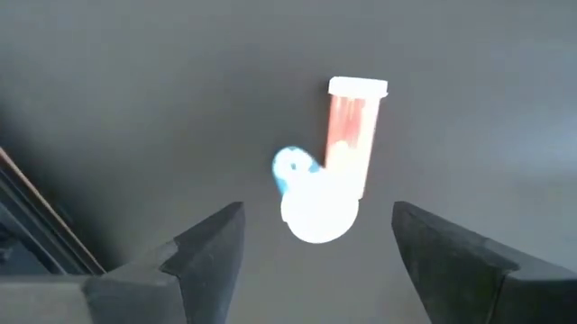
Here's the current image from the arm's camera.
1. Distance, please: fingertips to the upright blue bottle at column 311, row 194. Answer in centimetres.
1.1 centimetres
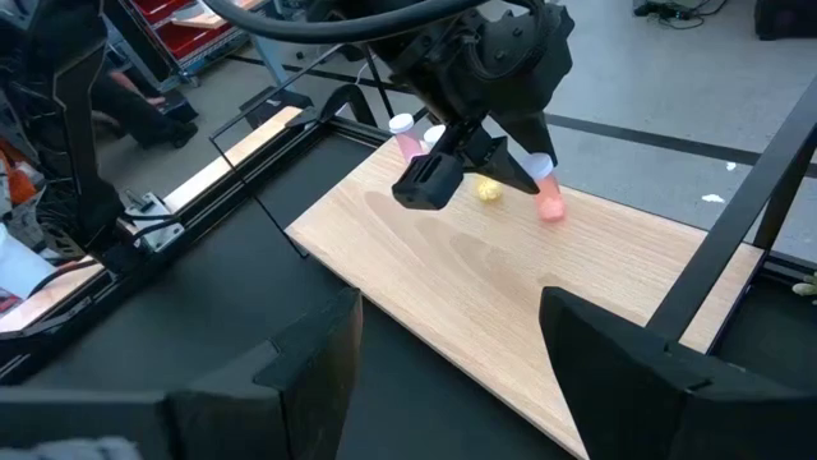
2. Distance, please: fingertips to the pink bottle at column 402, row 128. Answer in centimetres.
35.7 centimetres
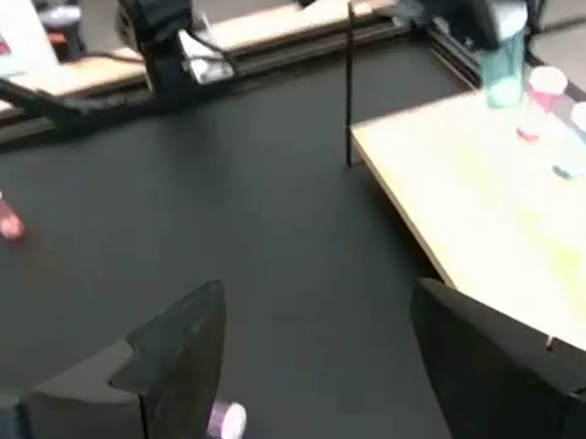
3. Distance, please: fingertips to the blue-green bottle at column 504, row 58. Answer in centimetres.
22.7 centimetres
